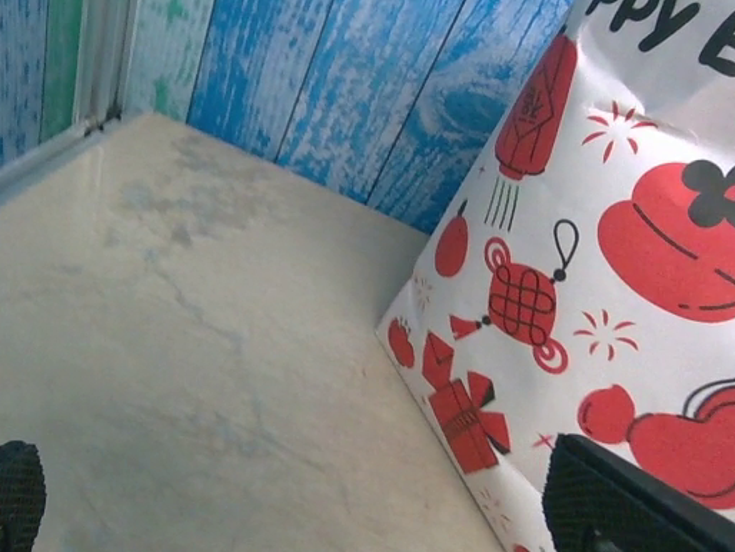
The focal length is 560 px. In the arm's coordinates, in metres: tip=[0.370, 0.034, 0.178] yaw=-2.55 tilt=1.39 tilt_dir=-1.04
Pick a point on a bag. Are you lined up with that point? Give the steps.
Bag: at (571, 302)
Where the gripper would land if it went straight down: below the image
Error right in the image ≈ 0.128 m
Error up in the image ≈ 0.117 m
Image right, in the arm's axes = (cos(yaw), sin(yaw)) = (cos(-2.55), sin(-2.55)) = (-0.830, -0.558)
Image up, in the arm's axes = (-sin(yaw), cos(yaw)) = (0.558, -0.830)
Move = error right × image right + error up × image up = 0.128 × (-0.830, -0.558) + 0.117 × (0.558, -0.830) = (-0.041, -0.169) m
Target = tip + move = (0.370, 0.034) + (-0.041, -0.169) = (0.329, -0.135) m
Distance to move = √((-0.041)² + (-0.169)²) = 0.174 m
Lined up (within 0.02 m)? 0.174 ≥ 0.02, so no
